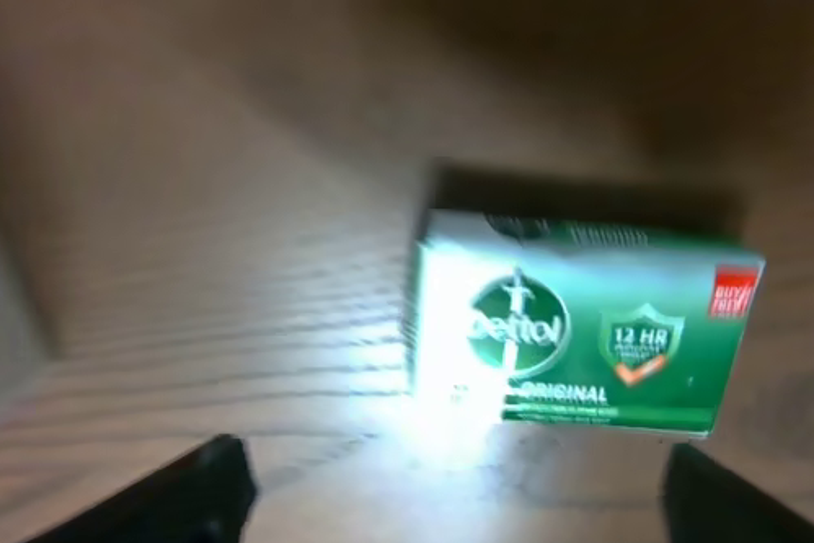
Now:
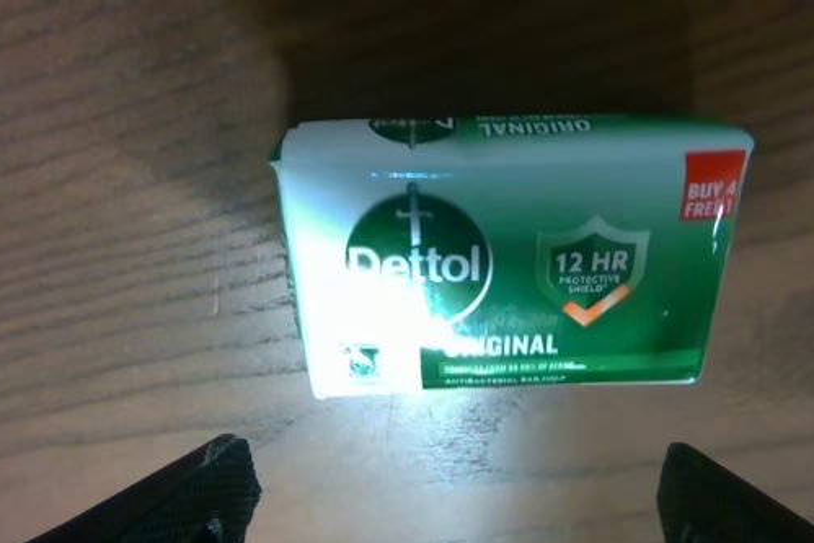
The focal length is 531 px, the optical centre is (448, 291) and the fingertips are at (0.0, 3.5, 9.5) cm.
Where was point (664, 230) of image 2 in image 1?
[695, 318]
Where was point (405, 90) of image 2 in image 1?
[511, 194]
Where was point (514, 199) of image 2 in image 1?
[589, 286]
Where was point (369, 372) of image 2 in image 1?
[459, 402]
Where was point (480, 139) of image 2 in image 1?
[568, 241]
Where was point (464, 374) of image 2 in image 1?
[533, 410]
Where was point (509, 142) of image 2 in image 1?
[590, 246]
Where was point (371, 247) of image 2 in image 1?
[481, 309]
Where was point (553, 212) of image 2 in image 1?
[616, 298]
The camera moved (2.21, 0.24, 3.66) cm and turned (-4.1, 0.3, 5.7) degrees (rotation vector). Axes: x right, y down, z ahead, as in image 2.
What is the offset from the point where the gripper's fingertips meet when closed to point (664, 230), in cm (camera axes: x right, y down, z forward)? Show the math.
Same point in image 1: (695, 318)
Lens distortion: small
Without the rotation = (695, 318) rotated by (4.1, -0.3, -5.7) degrees = (691, 256)
Parallax in x = 691 − 664 = 27 px
Pixels from centre = 691 − 448 = 243 px
Depth = (focal length × move right − pixels from centre × move ahead) / parallax = (531 × 2.21 − 243 × 3.66) / 27 = (1173.51 − 889.38) / 27 = 284.13 / 27 = 10.5 cm
Right of the camera = (x − centre x) × depth / focal length = (664 − 448) × 10.5 / 531 = 4.3 cm
Down from the camera = (y − centre y) × depth / focal length = (230 − 291) × 10.5 / 531 = -1.2 cm
Offset = (right, down, depth) − fingertips = (4.3, -1.2, 10.5) − (0.0, 3.5, 9.5) = (4.3, -4.7, 1.0) cm
Would the fingertips close on that exact spot? no
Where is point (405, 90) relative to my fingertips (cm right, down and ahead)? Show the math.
Same point in image 1: (511, 194)
Lens distortion: small
Without the rotation = (511, 194) rotated by (4.1, -0.3, -5.7) degrees = (497, 148)
Parallax in x = 497 − 405 = 92 px
Pixels from centre = 497 − 448 = 49 px
Depth = (focal length × move right − pixels from centre × move ahead) / parallax = (531 × 2.21 − 49 × 3.66) / 92 = (1173.51 − 179.34) / 92 = 994.17 / 92 = 10.8 cm
Right of the camera = (x − centre x) × depth / focal length = (405 − 448) × 10.8 / 531 = -0.9 cm
Down from the camera = (y − centre y) × depth / focal length = (90 − 291) × 10.8 / 531 = -4.1 cm
Offset = (right, down, depth) − fingertips = (-0.9, -4.1, 10.8) − (0.0, 3.5, 9.5) = (-0.9, -7.6, 1.3) cm
Would the fingertips close on that exact spot? no
